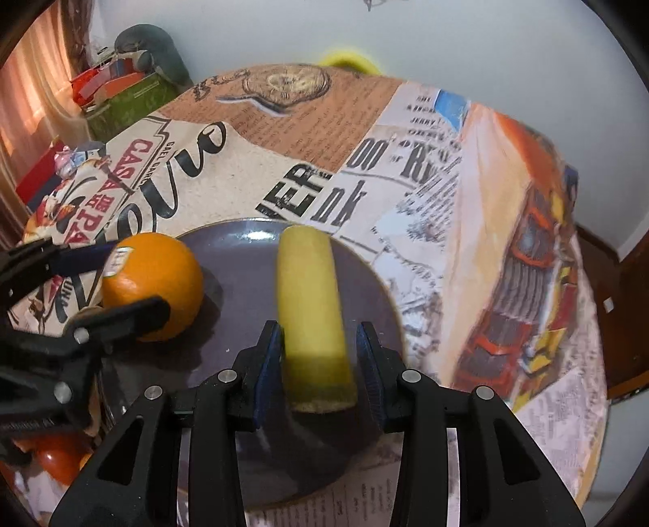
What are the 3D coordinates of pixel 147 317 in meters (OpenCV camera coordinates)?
(-0.079, 0.023, 0.095)

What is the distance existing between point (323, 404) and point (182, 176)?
0.778 ft

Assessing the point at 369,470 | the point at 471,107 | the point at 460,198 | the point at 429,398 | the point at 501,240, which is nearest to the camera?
the point at 429,398

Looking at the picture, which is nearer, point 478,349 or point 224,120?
point 478,349

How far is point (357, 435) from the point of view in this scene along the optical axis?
0.111 m

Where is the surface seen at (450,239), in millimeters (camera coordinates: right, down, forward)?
(105, -23, 178)

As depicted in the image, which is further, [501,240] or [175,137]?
[175,137]

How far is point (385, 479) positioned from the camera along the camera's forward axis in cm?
9.7

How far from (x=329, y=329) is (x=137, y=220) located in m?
0.206

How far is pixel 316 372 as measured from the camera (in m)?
0.110

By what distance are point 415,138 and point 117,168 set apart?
14.57 inches

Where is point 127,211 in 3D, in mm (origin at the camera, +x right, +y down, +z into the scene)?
(-182, -56, 187)

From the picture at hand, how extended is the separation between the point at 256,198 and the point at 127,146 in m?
0.231

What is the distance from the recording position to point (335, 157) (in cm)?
24.1

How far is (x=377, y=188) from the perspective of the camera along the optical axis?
0.695 ft

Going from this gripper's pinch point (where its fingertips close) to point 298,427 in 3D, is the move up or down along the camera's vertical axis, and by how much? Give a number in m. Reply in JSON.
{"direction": "down", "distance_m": 0.048}

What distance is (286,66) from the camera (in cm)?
31.8

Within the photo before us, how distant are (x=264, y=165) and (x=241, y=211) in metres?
0.062

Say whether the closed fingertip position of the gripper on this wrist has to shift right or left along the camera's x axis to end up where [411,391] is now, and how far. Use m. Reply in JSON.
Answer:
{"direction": "right", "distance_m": 0.029}

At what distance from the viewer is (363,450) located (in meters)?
0.107

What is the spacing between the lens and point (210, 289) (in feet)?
0.529

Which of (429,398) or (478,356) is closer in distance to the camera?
(429,398)

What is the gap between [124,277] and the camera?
10.1 cm

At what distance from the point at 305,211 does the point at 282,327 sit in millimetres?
117

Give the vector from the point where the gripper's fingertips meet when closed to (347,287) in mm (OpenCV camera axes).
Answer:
(18, -25, 28)

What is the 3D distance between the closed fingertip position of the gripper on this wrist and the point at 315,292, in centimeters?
2.4

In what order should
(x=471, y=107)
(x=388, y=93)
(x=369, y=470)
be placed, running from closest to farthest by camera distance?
1. (x=369, y=470)
2. (x=471, y=107)
3. (x=388, y=93)
